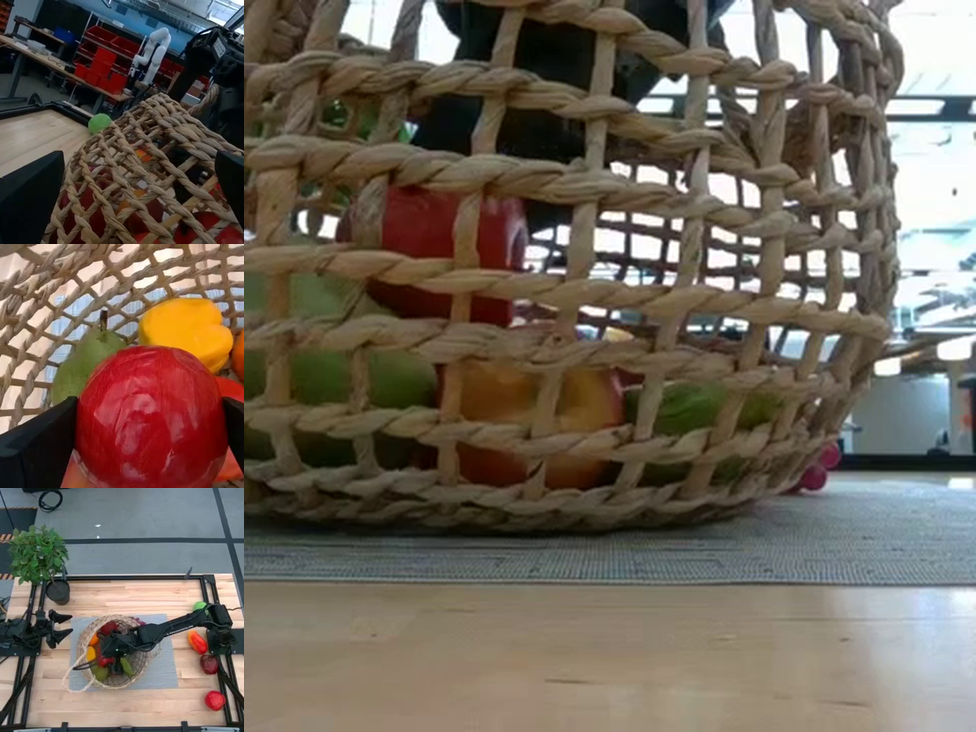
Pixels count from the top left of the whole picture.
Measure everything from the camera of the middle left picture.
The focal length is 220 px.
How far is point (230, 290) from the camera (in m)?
0.20
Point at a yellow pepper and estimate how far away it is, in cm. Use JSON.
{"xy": [187, 325], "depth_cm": 17.4}
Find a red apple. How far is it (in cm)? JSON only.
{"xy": [149, 413], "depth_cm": 8.1}
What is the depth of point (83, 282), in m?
0.17
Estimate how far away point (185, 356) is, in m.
0.10
